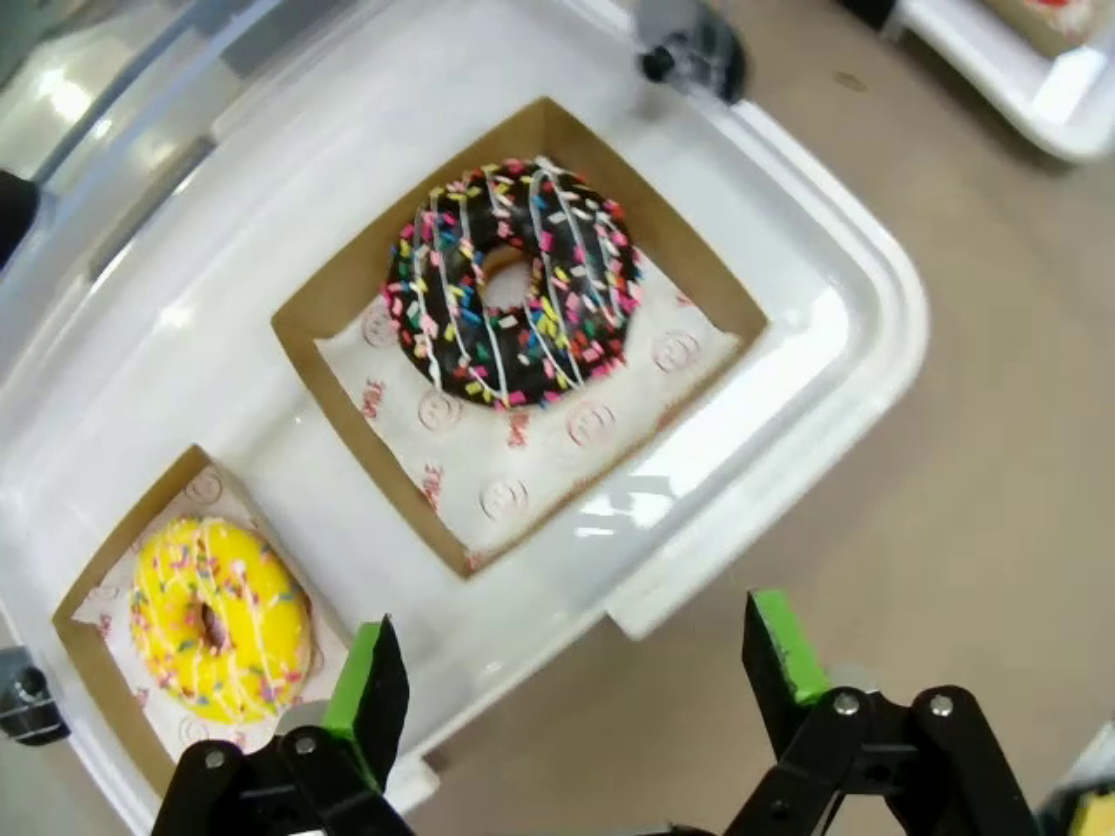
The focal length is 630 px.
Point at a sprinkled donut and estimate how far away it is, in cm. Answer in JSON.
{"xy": [520, 356], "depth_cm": 21.3}
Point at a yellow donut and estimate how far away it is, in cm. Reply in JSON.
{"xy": [234, 669], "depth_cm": 21.5}
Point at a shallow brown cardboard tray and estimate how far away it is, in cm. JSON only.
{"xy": [342, 288], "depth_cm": 24.0}
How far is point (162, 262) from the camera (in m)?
0.278
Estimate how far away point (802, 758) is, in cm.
7.9
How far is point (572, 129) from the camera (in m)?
0.228
